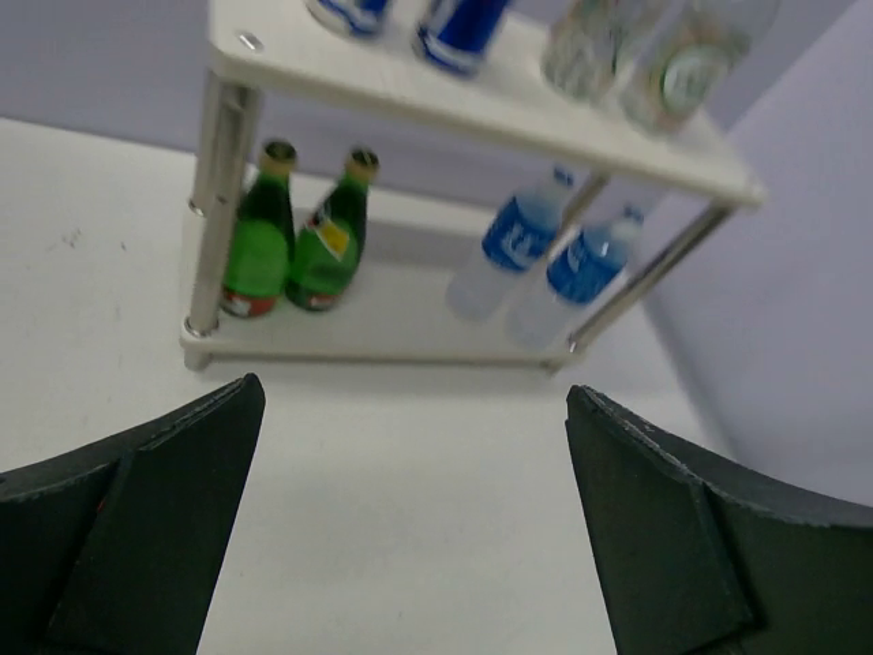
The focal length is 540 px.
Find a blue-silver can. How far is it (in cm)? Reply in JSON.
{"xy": [349, 26], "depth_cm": 34.2}
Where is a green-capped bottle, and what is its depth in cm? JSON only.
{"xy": [262, 249], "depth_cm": 46.5}
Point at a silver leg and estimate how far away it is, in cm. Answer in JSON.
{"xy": [714, 214], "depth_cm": 53.0}
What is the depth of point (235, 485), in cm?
13.1
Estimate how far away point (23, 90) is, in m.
0.60
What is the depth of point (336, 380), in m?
0.61
